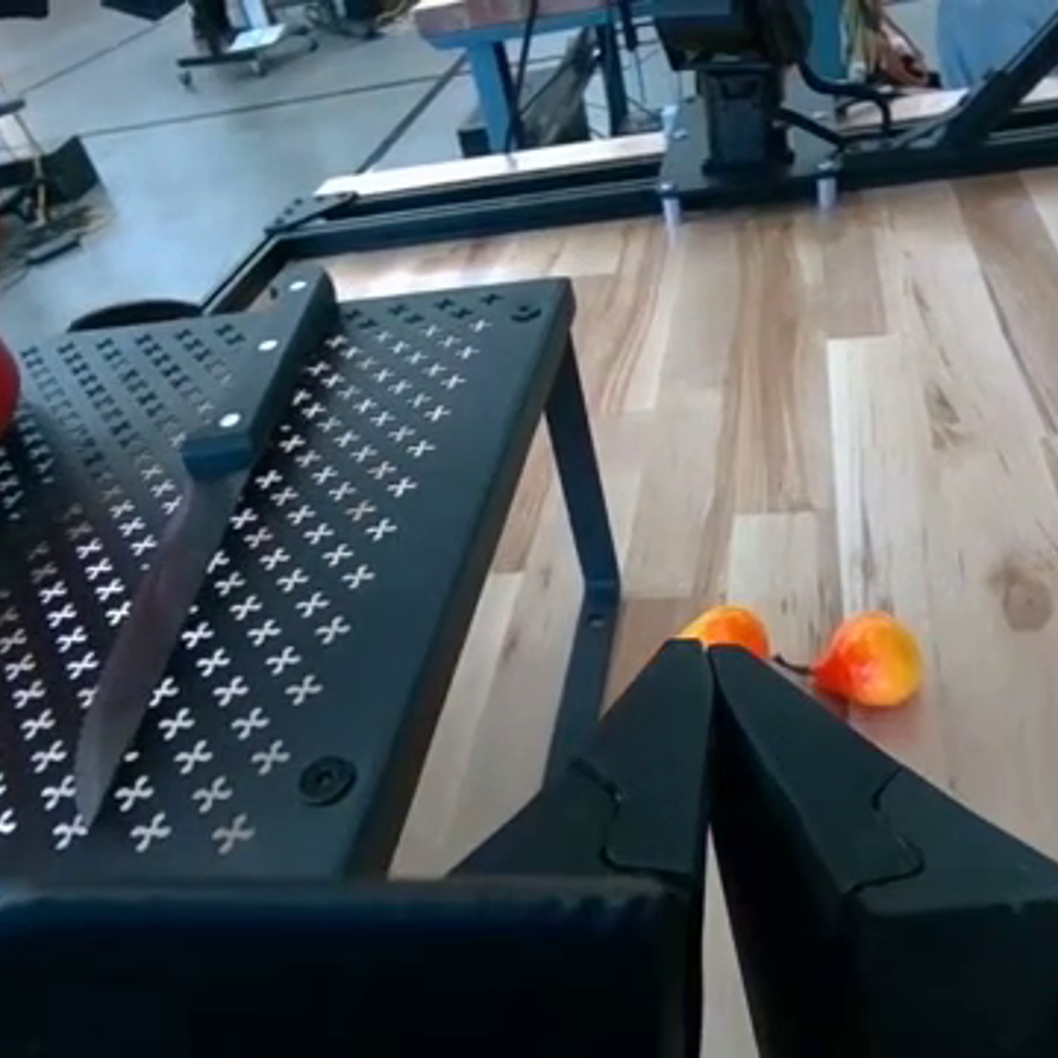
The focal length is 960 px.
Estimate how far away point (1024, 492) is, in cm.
39.0
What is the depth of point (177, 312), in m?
0.629
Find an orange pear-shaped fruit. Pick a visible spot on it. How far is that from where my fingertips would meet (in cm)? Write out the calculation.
Where the fingertips would meet: pixel (706, 705), depth ≈ 11.0 cm
Orange pear-shaped fruit: pixel (868, 671), depth ≈ 30.9 cm
Ahead = object depth − fingertip depth = 30.9 − 11.0 = 19.9 cm
Right of the fingertips ≈ 7.1 cm
Down from the fingertips ≈ 2.4 cm
Distance = √(ahead² + right² + down²) = √(19.9² + 7.1² + 2.4²) = 21.3 cm
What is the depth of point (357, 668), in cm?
18.1
